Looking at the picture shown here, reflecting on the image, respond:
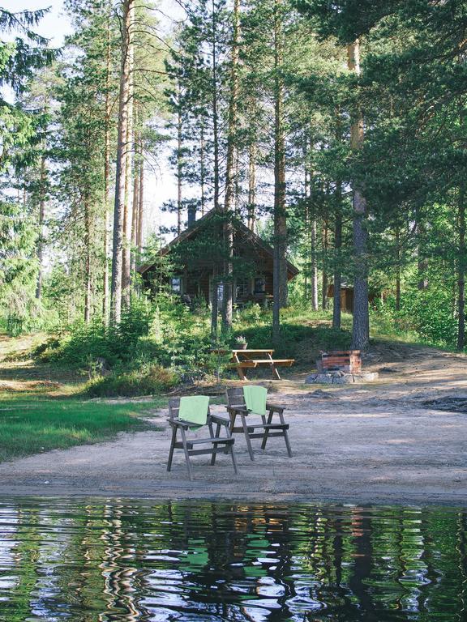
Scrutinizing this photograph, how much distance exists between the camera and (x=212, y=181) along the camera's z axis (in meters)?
31.4

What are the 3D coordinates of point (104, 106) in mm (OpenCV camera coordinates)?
(-6795, -10757, 37906)

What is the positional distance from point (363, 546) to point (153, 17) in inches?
1457

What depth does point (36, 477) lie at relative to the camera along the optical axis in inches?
401

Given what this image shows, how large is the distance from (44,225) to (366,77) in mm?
23308

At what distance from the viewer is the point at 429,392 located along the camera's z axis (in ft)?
63.7

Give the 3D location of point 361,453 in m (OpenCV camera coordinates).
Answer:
(2.02, 2.26, 11.39)

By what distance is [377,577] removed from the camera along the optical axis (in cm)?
584

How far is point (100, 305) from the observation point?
38.8m

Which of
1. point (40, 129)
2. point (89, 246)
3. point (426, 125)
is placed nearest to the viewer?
point (426, 125)

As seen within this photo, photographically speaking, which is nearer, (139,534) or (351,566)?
(351,566)

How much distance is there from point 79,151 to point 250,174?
875 cm

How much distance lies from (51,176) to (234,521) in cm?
3196

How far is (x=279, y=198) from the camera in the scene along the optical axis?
32156 mm

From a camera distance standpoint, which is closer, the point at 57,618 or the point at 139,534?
the point at 57,618

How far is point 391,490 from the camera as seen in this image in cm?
921

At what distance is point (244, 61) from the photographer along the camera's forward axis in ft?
105

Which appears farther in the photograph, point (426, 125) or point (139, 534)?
point (426, 125)

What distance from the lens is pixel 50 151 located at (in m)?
32.2

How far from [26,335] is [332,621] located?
4095cm

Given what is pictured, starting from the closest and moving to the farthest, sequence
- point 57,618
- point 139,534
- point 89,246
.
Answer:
point 57,618 < point 139,534 < point 89,246

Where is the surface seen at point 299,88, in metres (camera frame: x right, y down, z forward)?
(2.23, -7.52, 24.38)

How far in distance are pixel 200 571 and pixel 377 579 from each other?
1.44 m
